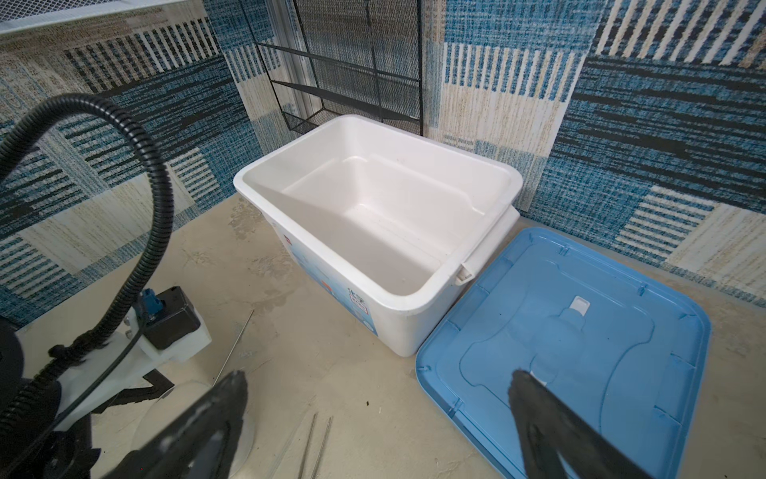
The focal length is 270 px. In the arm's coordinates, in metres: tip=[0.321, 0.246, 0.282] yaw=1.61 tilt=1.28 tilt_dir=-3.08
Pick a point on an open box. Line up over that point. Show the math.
Open box: pixel (398, 331)
Spot straight below the gripper: below the picture
Offset right in the picture ≈ 0.009 m
Offset up in the picture ≈ 0.108 m
Picture right, in the arm's axes = (cos(yaw), sin(yaw)) = (cos(1.61), sin(1.61)) = (-0.039, 0.999)
Picture up, in the arm's axes = (-sin(yaw), cos(yaw)) = (-0.999, -0.039)
Move = offset right × picture right + offset up × picture up = 0.009 × (-0.039, 0.999) + 0.108 × (-0.999, -0.039) = (-0.108, 0.005) m
New position = tip + move = (0.321, 0.246) + (-0.108, 0.005) = (0.213, 0.251) m
Distance to move = √((-0.108)² + 0.005²) = 0.108 m
Lined up before moving (within 0.02 m)? 0.108 ≥ 0.02, so no
